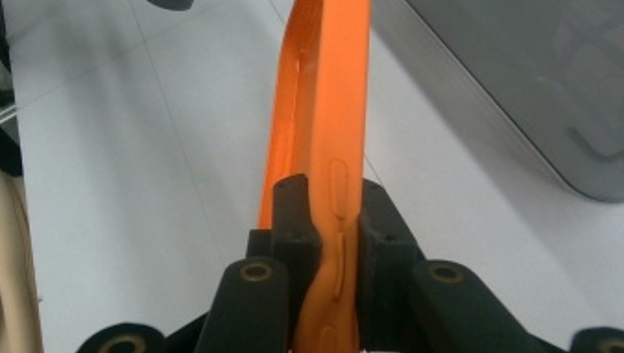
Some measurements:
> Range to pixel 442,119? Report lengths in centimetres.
Roughly 22 cm
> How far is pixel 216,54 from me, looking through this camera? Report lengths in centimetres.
Roughly 27 cm
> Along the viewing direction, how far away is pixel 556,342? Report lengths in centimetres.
Roughly 17 cm
